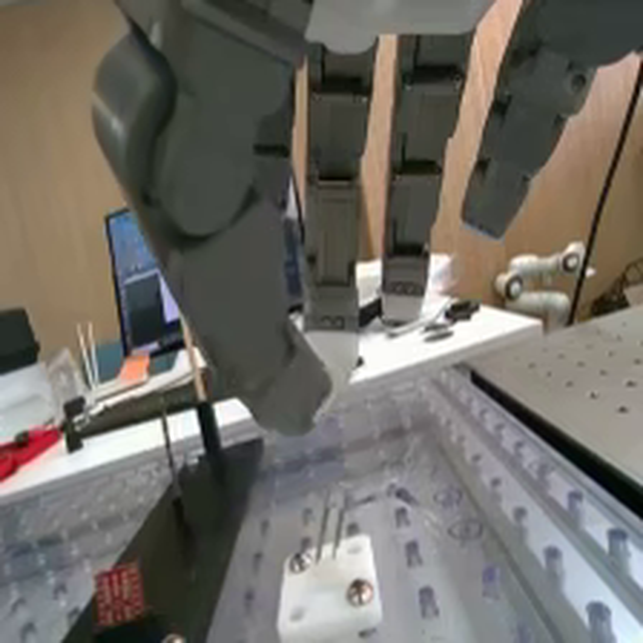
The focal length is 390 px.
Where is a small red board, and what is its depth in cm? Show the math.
Pixel: (119, 589)
Edges: (95, 598), (141, 592)
Apparent span = √((141 - 95)² + (598 - 592)²) = 46 px
Physical span ≈ 2.0 cm
Distance = focal length × physical span / apparent span = 390 × 2.0 / 46 = 17.0 cm
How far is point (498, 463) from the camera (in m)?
0.213
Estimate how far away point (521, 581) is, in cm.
14.4
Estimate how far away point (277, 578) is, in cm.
18.2
